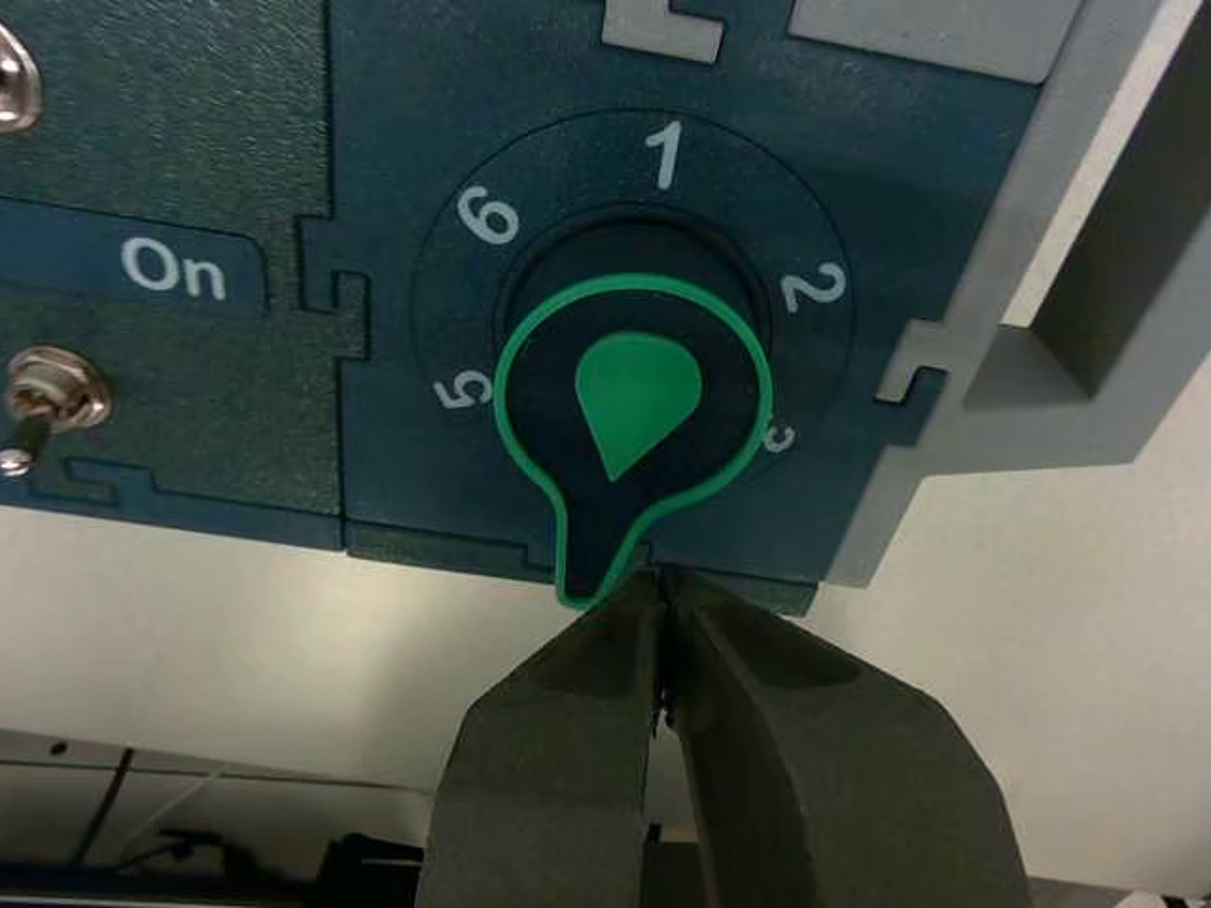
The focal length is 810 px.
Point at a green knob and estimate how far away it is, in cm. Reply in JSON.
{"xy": [634, 405], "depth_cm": 11.8}
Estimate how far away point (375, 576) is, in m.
0.292
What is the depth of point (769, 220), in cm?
12.3
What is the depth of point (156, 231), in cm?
12.7
